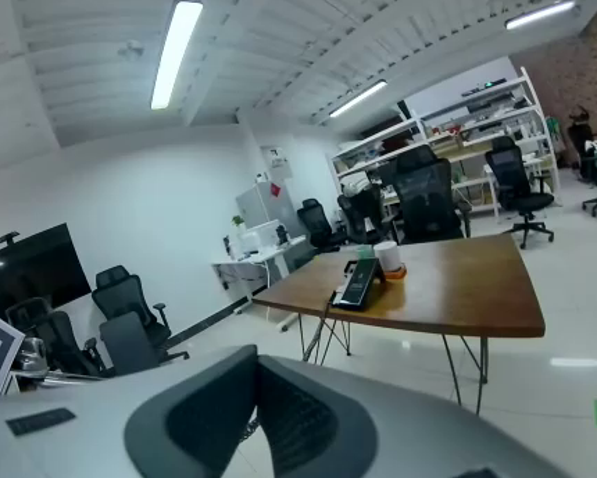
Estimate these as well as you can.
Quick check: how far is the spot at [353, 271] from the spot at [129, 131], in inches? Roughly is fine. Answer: 115 inches
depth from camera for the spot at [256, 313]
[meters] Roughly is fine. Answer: 2.30 meters
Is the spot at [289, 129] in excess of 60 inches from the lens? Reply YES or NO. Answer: YES
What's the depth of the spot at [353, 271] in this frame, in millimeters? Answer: 687 millimeters
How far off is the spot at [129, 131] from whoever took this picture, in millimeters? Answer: 1904 millimeters
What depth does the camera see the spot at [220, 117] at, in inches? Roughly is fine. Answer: 113 inches
